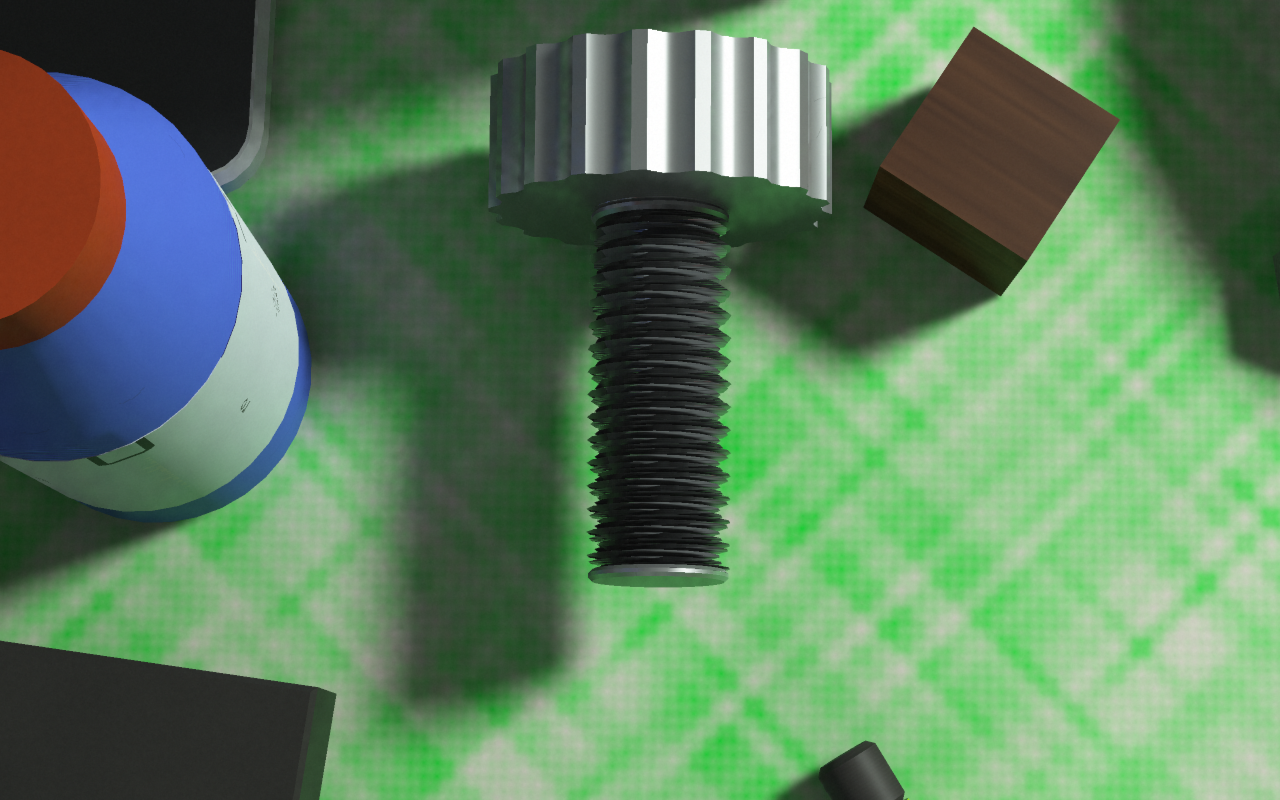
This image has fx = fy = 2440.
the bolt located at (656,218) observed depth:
333 mm
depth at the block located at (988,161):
342 mm
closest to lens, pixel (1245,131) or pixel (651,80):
Pixel (651,80)
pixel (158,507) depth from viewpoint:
341 mm
